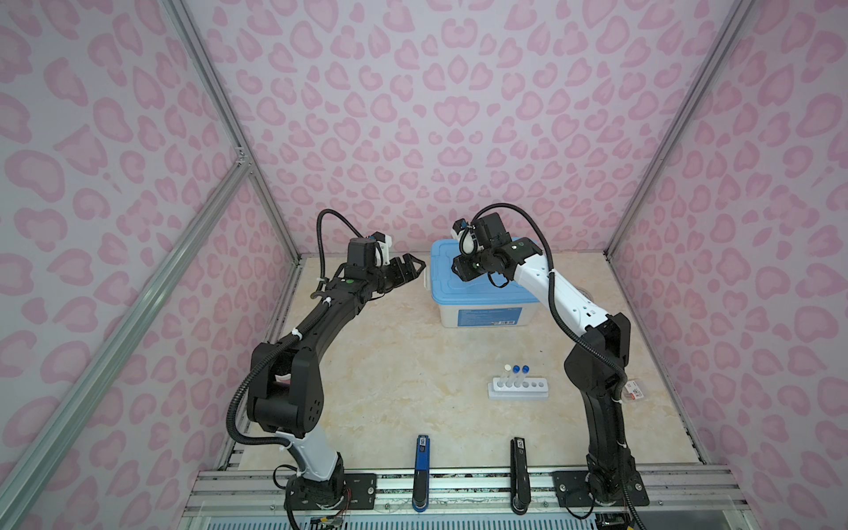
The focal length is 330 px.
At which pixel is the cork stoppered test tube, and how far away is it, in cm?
(507, 368), 76.9 cm
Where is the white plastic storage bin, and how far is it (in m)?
(511, 315), 0.956 m
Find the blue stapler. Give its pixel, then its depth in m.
(422, 471), 0.763 m
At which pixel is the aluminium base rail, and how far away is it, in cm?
(220, 492), 76.2 cm
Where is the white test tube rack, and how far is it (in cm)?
(531, 388), 85.8 cm
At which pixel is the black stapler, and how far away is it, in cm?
(520, 498), 68.9 cm
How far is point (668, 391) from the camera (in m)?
0.942
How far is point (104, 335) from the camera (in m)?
0.559
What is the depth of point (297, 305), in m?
1.100
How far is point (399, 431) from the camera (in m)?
0.836
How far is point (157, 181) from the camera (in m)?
0.670
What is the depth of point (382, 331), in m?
1.032
